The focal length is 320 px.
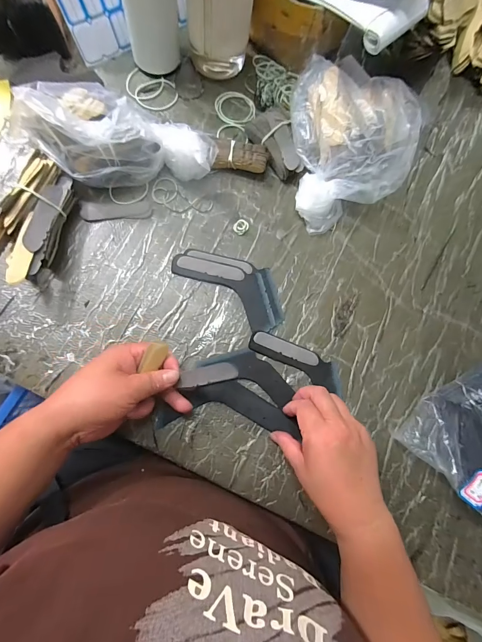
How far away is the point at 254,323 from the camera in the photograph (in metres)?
0.387

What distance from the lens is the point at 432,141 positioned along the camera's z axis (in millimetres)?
462

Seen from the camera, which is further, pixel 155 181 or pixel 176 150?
pixel 155 181

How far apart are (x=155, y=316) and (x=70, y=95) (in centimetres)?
27.2

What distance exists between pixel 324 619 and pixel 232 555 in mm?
74

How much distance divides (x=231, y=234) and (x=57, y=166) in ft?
0.692

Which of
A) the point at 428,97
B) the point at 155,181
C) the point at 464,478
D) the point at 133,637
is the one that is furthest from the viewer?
the point at 428,97

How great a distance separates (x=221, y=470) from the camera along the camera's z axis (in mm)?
350

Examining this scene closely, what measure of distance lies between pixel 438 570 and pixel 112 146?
0.601 meters

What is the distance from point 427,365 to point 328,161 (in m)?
0.285

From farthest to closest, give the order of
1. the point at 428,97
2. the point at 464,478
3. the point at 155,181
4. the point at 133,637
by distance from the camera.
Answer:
1. the point at 428,97
2. the point at 155,181
3. the point at 464,478
4. the point at 133,637

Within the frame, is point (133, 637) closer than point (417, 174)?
Yes

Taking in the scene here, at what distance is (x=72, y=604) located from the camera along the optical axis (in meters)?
0.173

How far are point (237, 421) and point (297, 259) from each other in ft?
0.708

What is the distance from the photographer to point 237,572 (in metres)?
0.225

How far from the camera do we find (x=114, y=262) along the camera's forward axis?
38.6 centimetres

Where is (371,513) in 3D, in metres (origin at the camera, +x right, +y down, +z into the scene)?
(0.117, 0.172, 0.283)

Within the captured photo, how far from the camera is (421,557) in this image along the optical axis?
0.352 m

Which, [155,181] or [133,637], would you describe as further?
[155,181]

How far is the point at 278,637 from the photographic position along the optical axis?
196mm

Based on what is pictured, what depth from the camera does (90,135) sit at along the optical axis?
338 millimetres

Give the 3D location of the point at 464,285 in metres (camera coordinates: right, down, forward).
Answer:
(0.303, -0.048, 0.428)

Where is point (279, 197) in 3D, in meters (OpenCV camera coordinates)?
(0.052, -0.166, 0.425)
